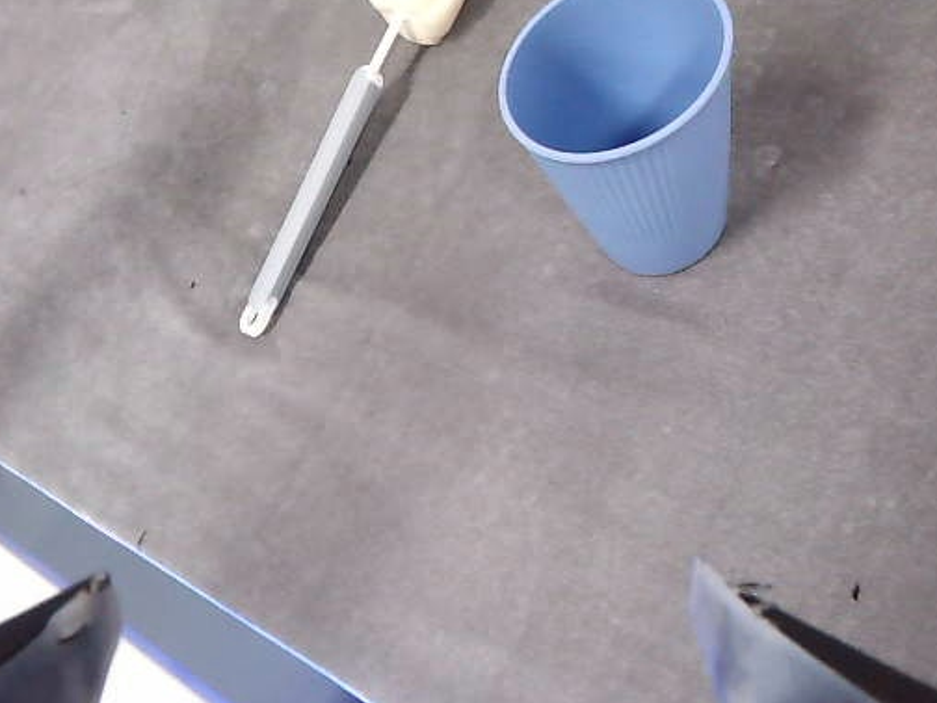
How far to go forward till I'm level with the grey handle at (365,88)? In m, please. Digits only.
0.408
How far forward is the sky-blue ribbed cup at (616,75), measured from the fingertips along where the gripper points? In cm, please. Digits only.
26.8
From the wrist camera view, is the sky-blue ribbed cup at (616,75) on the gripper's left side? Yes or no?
No.
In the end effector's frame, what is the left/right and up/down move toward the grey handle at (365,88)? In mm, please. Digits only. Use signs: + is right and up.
-27, 83
